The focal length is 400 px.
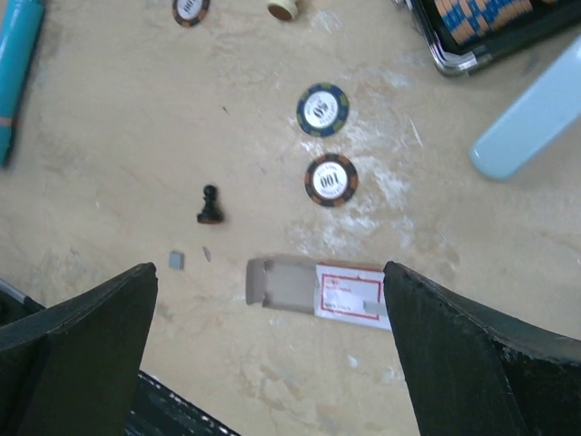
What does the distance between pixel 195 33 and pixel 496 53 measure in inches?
9.48

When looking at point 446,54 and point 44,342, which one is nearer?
point 44,342

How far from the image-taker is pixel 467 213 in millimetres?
258

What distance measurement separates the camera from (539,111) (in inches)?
7.99

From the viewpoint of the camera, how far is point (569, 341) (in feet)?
0.262

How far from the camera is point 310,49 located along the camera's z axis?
0.299 meters

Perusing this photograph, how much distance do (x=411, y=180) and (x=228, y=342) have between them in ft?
0.662

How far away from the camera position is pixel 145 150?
371 millimetres

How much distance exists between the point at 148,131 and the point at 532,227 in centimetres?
32.0

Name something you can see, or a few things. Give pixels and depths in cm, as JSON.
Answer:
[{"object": "teal tube", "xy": [2, 86], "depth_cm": 42.2}, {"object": "staples", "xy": [177, 260], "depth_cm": 35.4}]

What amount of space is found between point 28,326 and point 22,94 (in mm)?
480

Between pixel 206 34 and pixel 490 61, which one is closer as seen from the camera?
pixel 490 61

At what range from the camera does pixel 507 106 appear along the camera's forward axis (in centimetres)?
24.7

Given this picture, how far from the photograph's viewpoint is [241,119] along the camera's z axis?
325 mm

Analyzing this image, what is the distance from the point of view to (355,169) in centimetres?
28.7

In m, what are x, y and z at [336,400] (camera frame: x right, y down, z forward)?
(0.034, 0.138, 0.299)

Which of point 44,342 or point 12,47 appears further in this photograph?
point 12,47

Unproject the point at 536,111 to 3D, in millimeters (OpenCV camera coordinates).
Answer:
(123, -54, 204)
